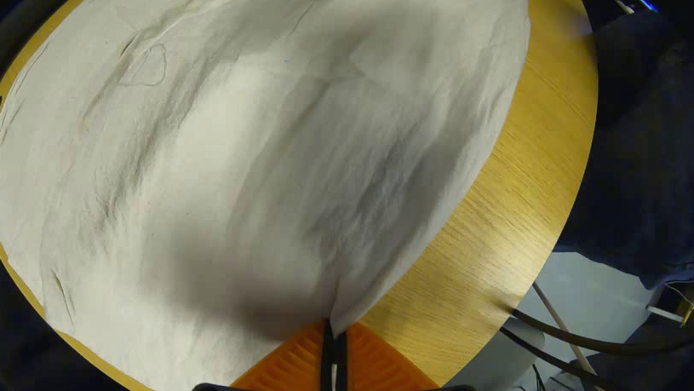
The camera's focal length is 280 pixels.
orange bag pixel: not found
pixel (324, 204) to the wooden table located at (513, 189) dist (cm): 8.3
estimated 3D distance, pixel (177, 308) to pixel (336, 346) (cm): 7.3
